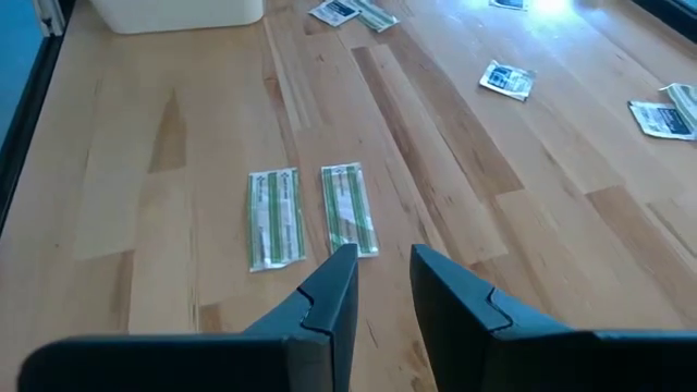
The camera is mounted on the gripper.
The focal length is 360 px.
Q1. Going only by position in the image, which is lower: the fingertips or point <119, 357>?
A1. point <119, 357>

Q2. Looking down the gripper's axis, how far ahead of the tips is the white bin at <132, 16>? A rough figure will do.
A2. 35cm

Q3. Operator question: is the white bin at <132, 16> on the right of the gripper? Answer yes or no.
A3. no

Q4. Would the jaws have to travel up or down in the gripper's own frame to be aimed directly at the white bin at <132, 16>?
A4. up

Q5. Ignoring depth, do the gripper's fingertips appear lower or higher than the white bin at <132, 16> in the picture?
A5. lower

